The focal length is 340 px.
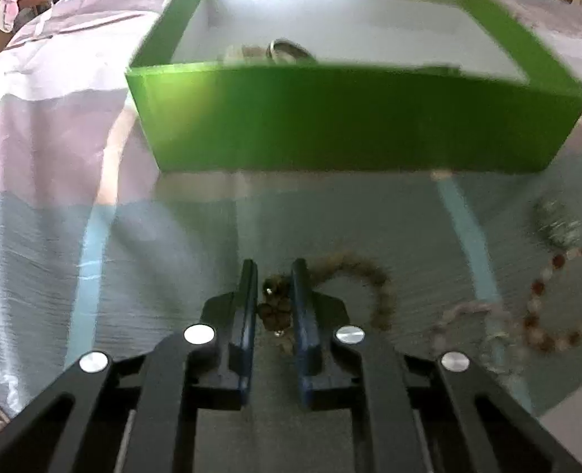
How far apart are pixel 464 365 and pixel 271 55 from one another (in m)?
0.216

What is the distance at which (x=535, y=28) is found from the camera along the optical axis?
374mm

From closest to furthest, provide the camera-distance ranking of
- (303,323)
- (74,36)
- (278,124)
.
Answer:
(303,323) < (278,124) < (74,36)

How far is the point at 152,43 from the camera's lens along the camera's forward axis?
15.7 centimetres

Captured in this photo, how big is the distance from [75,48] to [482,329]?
436 mm

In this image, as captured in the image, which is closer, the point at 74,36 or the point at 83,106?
the point at 83,106

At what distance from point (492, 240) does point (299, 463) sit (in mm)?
154

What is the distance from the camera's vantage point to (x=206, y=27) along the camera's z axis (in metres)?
0.278

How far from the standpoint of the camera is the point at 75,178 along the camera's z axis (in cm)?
18.8

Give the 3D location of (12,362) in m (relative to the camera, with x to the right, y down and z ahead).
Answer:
(-0.139, 0.072, 0.124)

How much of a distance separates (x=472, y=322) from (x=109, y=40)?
40.3cm

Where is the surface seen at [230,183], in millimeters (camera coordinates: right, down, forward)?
(-34, -30, 191)

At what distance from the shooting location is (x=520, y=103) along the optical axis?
0.150 meters

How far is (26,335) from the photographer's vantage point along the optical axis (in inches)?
5.22

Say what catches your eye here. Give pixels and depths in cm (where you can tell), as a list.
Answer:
- green box [355,123]: 16.5 cm
- brown wooden bead bracelet [366,276]

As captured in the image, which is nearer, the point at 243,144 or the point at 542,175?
the point at 243,144

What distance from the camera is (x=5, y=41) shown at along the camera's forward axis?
1.795m

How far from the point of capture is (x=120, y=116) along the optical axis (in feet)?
0.719
